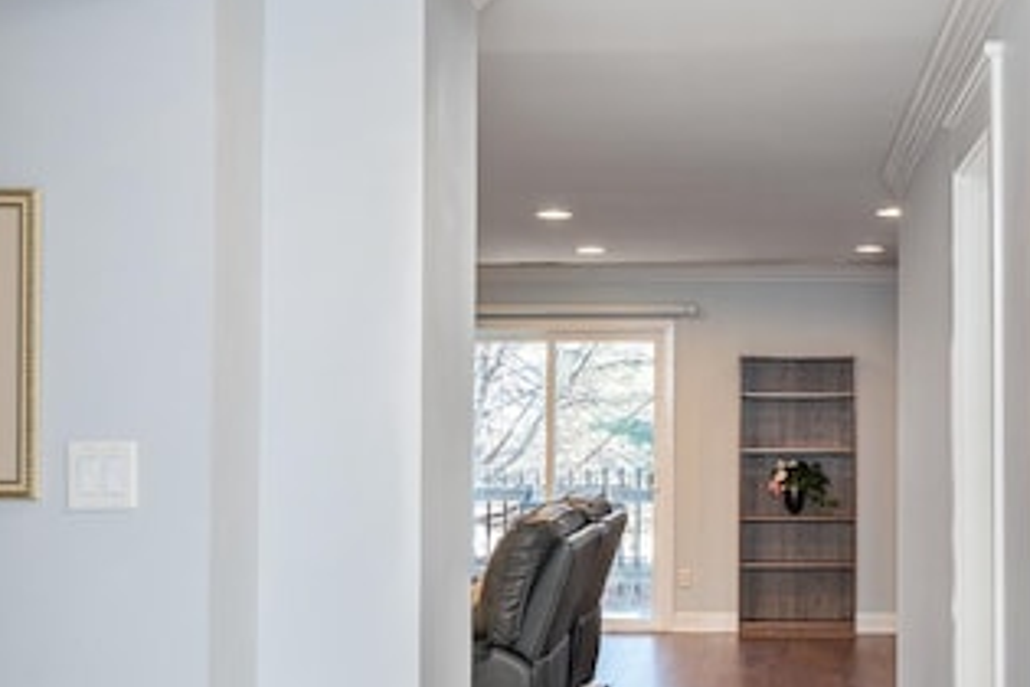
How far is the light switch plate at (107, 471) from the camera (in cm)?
250.2
